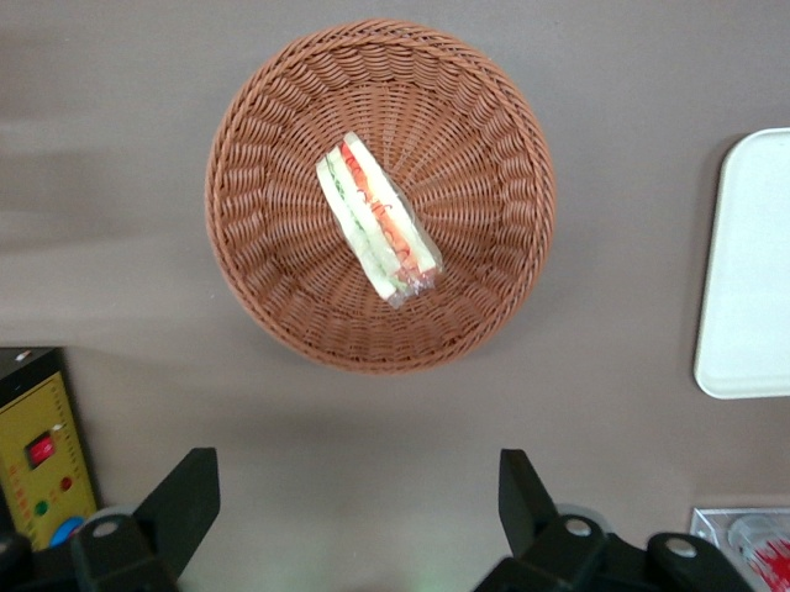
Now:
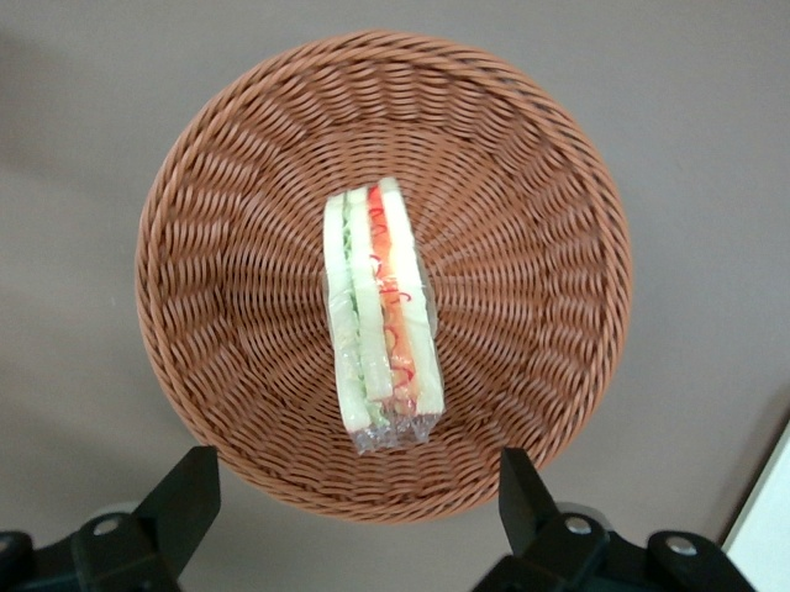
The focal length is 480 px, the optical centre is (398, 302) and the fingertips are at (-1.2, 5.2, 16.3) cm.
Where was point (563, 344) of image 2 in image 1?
[518, 194]
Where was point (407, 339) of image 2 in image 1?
[398, 231]
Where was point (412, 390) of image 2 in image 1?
[412, 260]
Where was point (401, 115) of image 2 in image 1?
[339, 84]
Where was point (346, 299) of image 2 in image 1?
[352, 224]
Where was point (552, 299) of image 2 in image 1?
[499, 165]
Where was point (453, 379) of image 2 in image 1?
[454, 251]
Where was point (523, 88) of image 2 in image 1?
[409, 30]
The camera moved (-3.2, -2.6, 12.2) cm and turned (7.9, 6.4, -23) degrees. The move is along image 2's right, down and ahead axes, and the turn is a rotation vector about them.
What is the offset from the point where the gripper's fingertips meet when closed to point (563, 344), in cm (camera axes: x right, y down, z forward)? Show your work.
Match in image 1: (518, 194)
Lens distortion: small
Without the rotation = (518, 194) rotated by (-7.9, -6.4, 23) degrees = (481, 305)
Disparity in x = 481 - 563 = -82 px
Pixels from centre = 481 - 398 = 83 px
Depth = (focal length · move right - pixels from centre · move ahead) / disparity = (480 · (-3.2) - 83 · 12.2) / (-82) = (-1536 - 1012.6) / (-82) = -2548.6 / (-82) = 31.1 cm
Right of the camera = (x - centre x) · depth / focal length = (563 - 398) · 31.1 / 480 = 10.7 cm
Down from the camera = (y - centre y) · depth / focal length = (344 - 302) · 31.1 / 480 = 2.7 cm
From the fingertips = (right, down, depth) - fingertips = (10.7, 2.7, 31.1) - (-1.2, 5.2, 16.3) = (11.9, -2.5, 14.8) cm
Would the fingertips close on that exact spot? no
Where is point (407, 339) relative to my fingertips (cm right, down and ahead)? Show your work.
Match in image 1: (398, 231)
Lens distortion: small
Without the rotation = (398, 231) rotated by (-7.9, -6.4, 23) degrees = (360, 291)
Disparity in y = 291 - 339 = -48 px
Pixels from centre = 291 - 302 = -11 px
Depth = (focal length · move down - pixels from centre · move ahead) / disparity = (480 · (-2.6) - (-11) · 12.2) / (-48) = (-1248 - (-134.2)) / (-48) = -1113.8 / (-48) = 23.2 cm
Right of the camera = (x - centre x) · depth / focal length = (407 - 398) · 23.2 / 480 = 0.4 cm
Down from the camera = (y - centre y) · depth / focal length = (339 - 302) · 23.2 / 480 = 1.8 cm
From the fingertips = (right, down, depth) - fingertips = (0.4, 1.8, 23.2) - (-1.2, 5.2, 16.3) = (1.6, -3.4, 6.9) cm
Would the fingertips close on that exact spot? no
